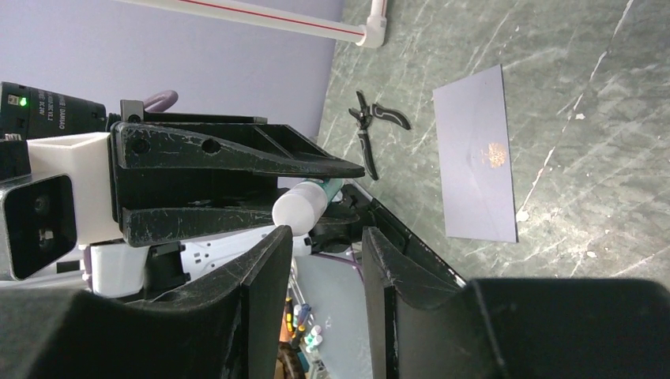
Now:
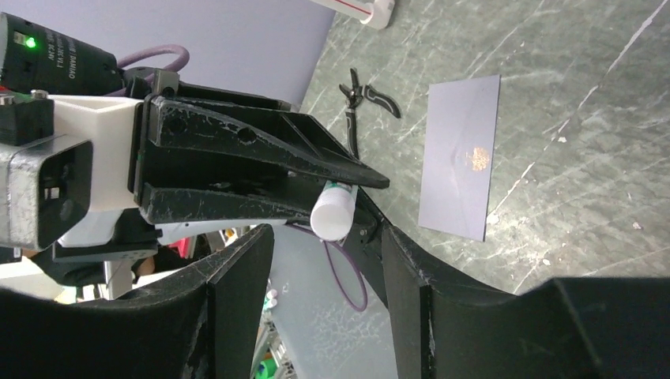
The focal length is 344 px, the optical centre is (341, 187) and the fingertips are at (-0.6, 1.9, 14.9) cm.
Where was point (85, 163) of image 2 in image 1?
[69, 200]
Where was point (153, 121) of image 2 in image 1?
[119, 146]
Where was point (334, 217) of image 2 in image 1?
[291, 206]
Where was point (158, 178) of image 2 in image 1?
[137, 203]
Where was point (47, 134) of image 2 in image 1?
[23, 173]
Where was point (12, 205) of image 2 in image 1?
out of view
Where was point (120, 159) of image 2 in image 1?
[101, 191]
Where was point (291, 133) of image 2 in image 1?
[265, 142]
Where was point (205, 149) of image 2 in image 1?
[172, 166]
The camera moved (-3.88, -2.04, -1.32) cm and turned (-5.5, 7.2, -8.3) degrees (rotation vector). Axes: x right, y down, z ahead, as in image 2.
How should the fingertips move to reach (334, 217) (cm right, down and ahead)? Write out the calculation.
In image 1: (291, 206)
Lens distortion: small
Corrected for the turn = (291, 206) rotated by (5.5, -7.2, 8.3) degrees = (246, 162)
Shift in x = 246 − 334 = -88 px
Pixels from centre = 246 − 341 = -95 px
Depth = (focal length × move right − pixels from centre × move ahead) ÷ shift = (344 × (-3.88) − (-95) × (-1.32)) ÷ (-88) = (-1334.72 − 125.4) ÷ (-88) = -1460.12 ÷ (-88) = 16.6 cm
Right of the camera = (x − centre x) × depth ÷ focal length = (334 − 341) × 16.6 ÷ 344 = -0.3 cm
Down from the camera = (y − centre y) × depth ÷ focal length = (217 − 187) × 16.6 ÷ 344 = 1.4 cm
From the fingertips = (right, down, depth) − fingertips = (-0.3, 1.4, 16.6) − (-0.6, 1.9, 14.9) = (0.3, -0.5, 1.7) cm
Would the fingertips close on that exact spot? maybe
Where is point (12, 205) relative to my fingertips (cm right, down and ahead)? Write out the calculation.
In image 1: out of view, so can't triangulate
Depth ≈ 12.9 cm
Right of the camera ≈ -12.5 cm
Down from the camera ≈ 0.7 cm
From the fingertips = (right, down, depth) − fingertips = (-12.5, 0.7, 12.9) − (-0.6, 1.9, 14.9) = (-11.9, -1.2, -2.0) cm
Would the fingertips close on that exact spot? no
